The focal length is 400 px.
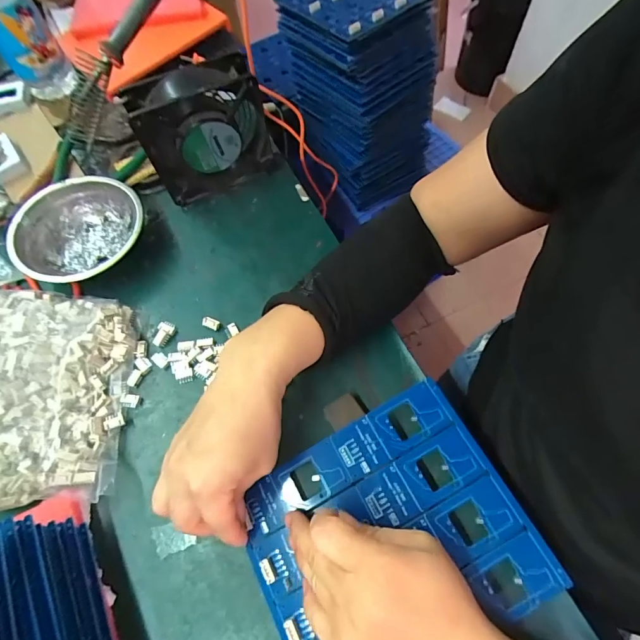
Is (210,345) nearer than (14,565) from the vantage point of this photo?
No

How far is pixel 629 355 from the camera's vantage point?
191 mm

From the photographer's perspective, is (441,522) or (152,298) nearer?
(441,522)

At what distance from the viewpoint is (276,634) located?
0.275 meters

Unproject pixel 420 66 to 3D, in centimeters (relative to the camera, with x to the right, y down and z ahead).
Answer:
(15.6, -39.5, 61.8)

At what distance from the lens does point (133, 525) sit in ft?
1.027

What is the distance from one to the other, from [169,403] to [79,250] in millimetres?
203

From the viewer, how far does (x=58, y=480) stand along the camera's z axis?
303 mm

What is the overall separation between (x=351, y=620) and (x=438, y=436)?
139 millimetres

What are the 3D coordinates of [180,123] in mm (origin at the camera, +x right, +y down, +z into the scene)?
(-133, -188, 379)

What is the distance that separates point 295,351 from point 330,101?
550 millimetres

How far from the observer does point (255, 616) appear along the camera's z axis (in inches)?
11.13

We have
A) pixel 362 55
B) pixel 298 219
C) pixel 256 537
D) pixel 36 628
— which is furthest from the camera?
pixel 362 55

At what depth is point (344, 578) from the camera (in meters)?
0.220

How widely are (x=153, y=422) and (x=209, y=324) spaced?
9.9cm

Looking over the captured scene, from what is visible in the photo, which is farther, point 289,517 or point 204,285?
point 204,285

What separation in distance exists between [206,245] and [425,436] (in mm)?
289

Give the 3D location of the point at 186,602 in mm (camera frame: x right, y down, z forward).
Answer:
(-97, 206, 289)

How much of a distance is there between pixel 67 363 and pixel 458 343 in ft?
3.697

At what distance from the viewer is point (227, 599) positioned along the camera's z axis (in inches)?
11.35

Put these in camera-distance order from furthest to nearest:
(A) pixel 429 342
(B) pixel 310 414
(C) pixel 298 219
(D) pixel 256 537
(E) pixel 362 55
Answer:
1. (A) pixel 429 342
2. (E) pixel 362 55
3. (C) pixel 298 219
4. (B) pixel 310 414
5. (D) pixel 256 537

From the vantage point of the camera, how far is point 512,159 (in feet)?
0.864

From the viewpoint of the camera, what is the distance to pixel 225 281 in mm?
406
